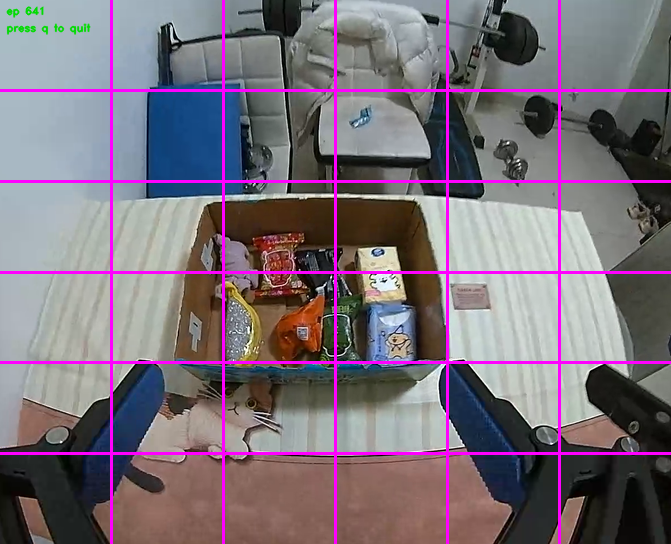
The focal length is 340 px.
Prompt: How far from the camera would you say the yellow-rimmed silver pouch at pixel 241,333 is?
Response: 46.3 cm.

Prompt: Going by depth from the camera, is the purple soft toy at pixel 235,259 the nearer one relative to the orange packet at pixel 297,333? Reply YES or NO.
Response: NO.

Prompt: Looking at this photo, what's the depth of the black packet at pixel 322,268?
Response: 54.2 cm.

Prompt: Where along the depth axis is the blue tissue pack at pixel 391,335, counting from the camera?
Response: 48.2 cm.

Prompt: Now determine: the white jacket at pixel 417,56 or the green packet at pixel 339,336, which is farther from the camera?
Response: The white jacket.

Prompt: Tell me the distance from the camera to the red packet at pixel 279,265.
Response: 52.6 cm.

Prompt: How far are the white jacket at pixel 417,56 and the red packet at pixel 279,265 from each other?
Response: 111.3 cm.

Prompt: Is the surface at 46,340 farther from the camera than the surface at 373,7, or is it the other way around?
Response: The surface at 373,7.

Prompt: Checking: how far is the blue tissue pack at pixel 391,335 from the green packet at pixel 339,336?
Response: 7.8 cm.

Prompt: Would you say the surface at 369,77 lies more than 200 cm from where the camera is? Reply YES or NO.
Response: NO.

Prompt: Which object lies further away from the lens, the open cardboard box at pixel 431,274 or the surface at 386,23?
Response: The surface at 386,23.

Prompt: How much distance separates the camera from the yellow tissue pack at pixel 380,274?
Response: 51.0 cm.

